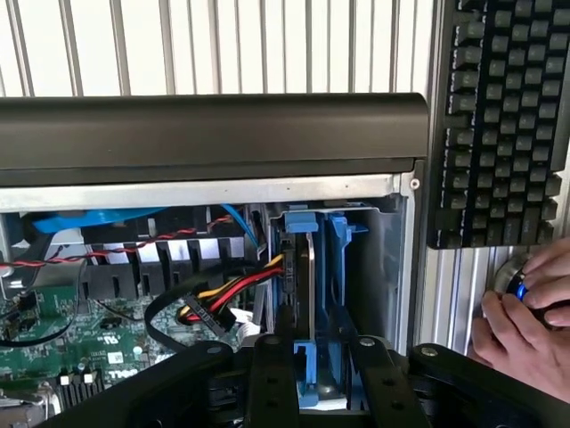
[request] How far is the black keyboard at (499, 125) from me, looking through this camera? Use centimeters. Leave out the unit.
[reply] 30.8
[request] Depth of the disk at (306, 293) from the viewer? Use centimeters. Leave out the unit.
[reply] 19.6
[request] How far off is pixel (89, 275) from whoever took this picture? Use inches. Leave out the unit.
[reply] 9.4
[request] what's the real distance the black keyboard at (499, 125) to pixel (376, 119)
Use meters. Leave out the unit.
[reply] 0.212
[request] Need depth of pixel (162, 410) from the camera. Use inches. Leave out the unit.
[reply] 3.2
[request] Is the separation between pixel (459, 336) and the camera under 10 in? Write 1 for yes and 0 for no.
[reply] 0
